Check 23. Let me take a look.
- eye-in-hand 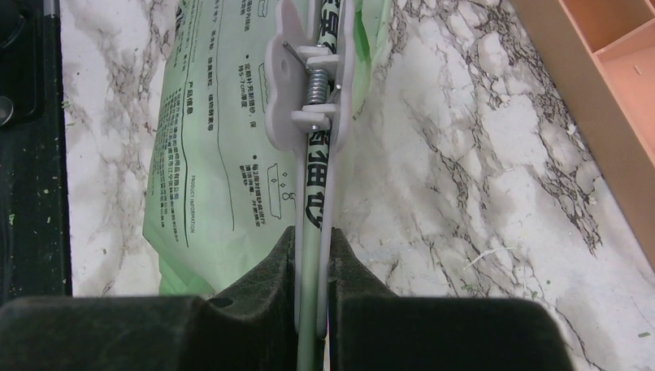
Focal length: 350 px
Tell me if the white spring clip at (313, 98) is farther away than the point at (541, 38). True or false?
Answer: false
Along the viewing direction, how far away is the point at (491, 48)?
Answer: 28.5 centimetres
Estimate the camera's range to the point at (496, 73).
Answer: 27.9 centimetres
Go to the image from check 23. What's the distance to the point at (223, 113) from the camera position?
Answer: 17.0 centimetres
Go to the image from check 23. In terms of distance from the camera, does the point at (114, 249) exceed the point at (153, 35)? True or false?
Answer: false
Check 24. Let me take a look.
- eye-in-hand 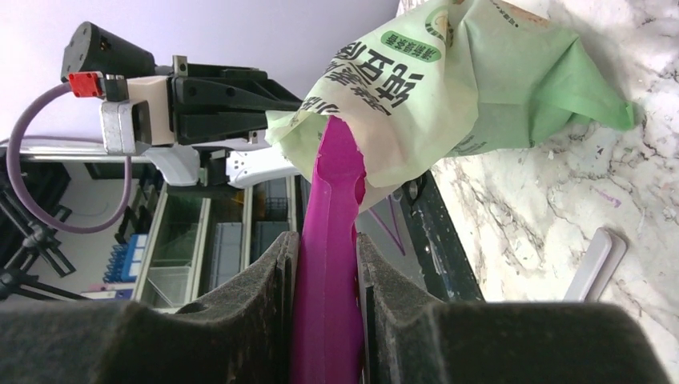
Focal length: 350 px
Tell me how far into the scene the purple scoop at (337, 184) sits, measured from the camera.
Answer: 14.9 centimetres
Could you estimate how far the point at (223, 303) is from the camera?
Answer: 7.4 centimetres
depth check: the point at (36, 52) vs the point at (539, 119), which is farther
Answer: the point at (36, 52)
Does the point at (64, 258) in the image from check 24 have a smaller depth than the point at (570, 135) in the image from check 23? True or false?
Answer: false
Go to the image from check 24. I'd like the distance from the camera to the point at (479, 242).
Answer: 40.6 centimetres
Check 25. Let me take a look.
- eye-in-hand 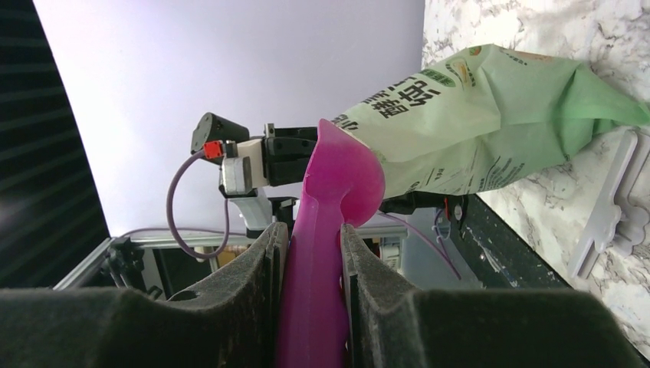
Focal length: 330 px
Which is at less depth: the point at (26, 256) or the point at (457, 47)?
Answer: the point at (457, 47)
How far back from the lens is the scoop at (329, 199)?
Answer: 16.2 centimetres
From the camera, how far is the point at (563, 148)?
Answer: 29.6 centimetres
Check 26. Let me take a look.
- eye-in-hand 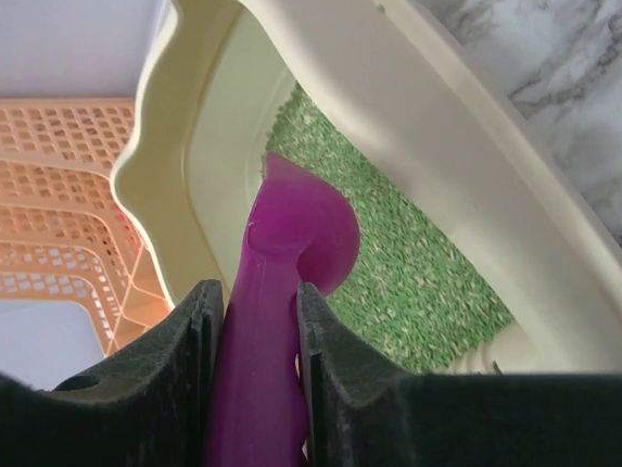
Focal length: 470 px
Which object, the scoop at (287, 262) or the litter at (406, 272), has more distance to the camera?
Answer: the litter
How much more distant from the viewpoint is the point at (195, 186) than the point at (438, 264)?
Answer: 10.5 centimetres
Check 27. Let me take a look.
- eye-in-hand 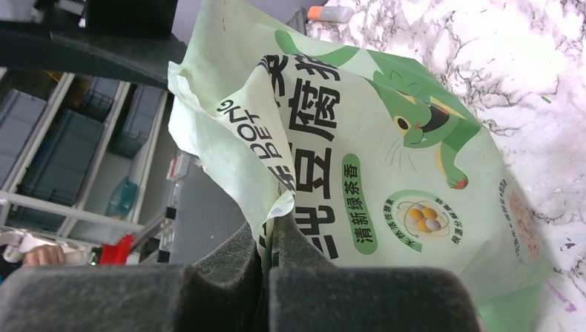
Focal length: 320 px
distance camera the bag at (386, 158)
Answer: 17.7 centimetres
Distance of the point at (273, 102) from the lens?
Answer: 13.2 centimetres
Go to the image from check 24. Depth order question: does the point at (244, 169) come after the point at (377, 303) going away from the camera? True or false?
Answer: true
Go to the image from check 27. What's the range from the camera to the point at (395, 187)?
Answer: 17.3 centimetres
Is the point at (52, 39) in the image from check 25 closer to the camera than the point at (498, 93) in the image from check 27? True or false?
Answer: false
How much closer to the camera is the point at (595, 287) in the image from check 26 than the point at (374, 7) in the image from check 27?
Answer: 28.4 centimetres
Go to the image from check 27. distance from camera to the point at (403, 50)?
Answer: 40.1 centimetres
